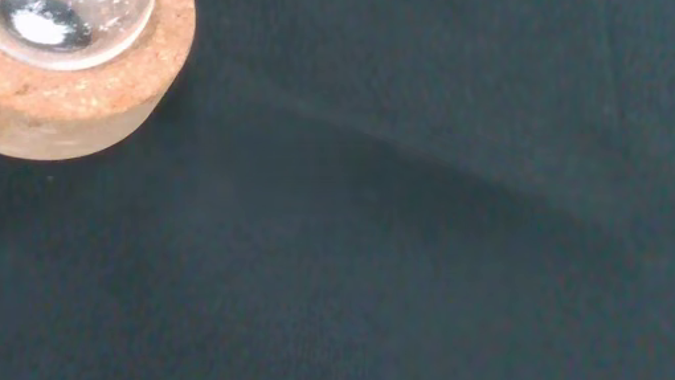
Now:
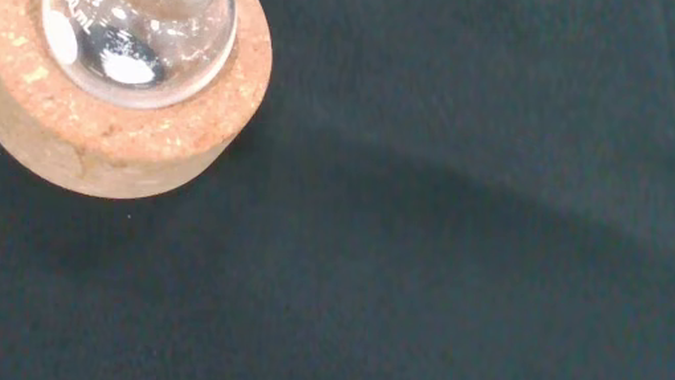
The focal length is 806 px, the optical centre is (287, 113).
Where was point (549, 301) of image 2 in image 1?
[474, 267]
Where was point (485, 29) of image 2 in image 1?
[422, 5]
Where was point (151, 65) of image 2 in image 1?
[70, 29]
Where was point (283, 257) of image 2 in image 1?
[207, 220]
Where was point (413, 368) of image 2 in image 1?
[334, 329]
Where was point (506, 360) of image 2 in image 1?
[428, 323]
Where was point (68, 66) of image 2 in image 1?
out of view
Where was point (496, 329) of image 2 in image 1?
[420, 292]
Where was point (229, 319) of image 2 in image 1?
[150, 279]
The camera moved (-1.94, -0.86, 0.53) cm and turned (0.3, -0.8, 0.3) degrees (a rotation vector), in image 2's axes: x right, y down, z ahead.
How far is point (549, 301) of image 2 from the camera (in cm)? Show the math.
Match in image 1: (474, 267)
Lens distortion: small
Without the rotation = (474, 267) rotated by (-0.3, 0.8, -0.3) degrees = (487, 271)
Parallax in x = 487 − 549 = -62 px
Pixels from centre = 487 − 287 = 200 px
Depth = (focal length × move right − pixels from centre × move ahead) ÷ parallax = (806 × (-1.94) − 200 × 0.53) ÷ (-62) = (-1563.64 − 106) ÷ (-62) = -1669.64 ÷ (-62) = 26.9 cm
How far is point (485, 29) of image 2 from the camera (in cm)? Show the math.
Match in image 1: (422, 5)
Lens distortion: small
Without the rotation = (422, 5) rotated by (-0.3, 0.8, -0.3) degrees = (433, 8)
Parallax in x = 433 − 485 = -52 px
Pixels from centre = 433 − 287 = 146 px
Depth = (focal length × move right − pixels from centre × move ahead) ÷ parallax = (806 × (-1.94) − 146 × 0.53) ÷ (-52) = (-1563.64 − 77.38) ÷ (-52) = -1641.02 ÷ (-52) = 31.6 cm
